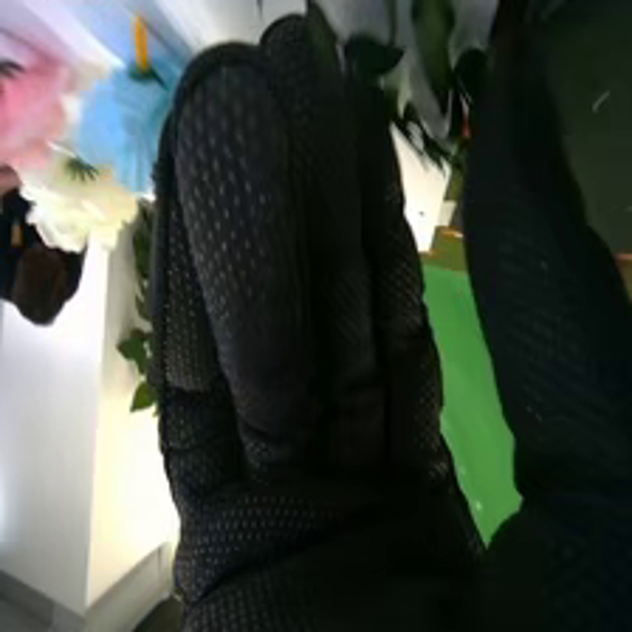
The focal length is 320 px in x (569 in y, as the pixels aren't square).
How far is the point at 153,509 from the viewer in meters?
3.330

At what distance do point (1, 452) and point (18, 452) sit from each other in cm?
17.1

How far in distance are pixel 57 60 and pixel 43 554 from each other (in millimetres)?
3656

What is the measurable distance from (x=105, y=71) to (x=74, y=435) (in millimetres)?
3298

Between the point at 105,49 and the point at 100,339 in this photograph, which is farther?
the point at 100,339

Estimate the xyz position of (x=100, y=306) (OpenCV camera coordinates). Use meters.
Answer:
(-1.847, -0.039, 2.668)

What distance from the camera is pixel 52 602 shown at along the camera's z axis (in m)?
2.742

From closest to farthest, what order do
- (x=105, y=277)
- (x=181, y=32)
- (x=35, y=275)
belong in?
1. (x=181, y=32)
2. (x=35, y=275)
3. (x=105, y=277)

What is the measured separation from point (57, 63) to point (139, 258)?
311.0 centimetres

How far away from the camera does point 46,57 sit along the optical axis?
0.137m

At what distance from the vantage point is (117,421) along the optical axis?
2.813 metres

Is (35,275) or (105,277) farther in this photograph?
(105,277)

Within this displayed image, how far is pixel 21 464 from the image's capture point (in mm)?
2770

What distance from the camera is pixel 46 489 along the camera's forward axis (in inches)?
107.42

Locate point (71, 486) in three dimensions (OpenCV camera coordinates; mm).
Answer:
(-2107, 827, 2692)

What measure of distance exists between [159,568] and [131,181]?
4.131m

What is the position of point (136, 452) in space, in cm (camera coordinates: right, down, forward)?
(-175.3, 75.0, 304.5)

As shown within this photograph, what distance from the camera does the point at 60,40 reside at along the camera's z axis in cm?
12.5

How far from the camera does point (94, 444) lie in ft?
8.730

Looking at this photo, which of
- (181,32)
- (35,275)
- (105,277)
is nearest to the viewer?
(181,32)

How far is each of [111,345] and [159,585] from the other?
1.740m

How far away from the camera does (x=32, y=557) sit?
2.748 meters
